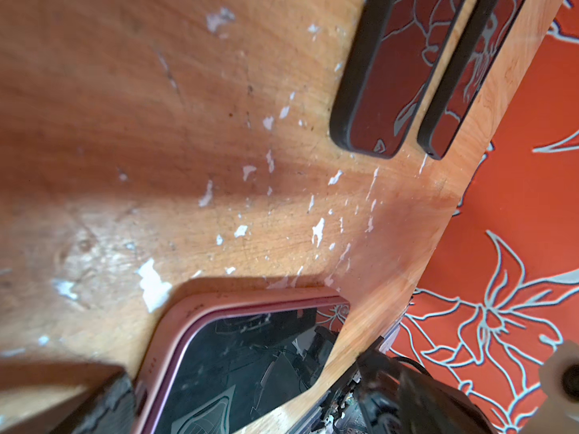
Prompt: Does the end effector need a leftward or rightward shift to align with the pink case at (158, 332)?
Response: Left.

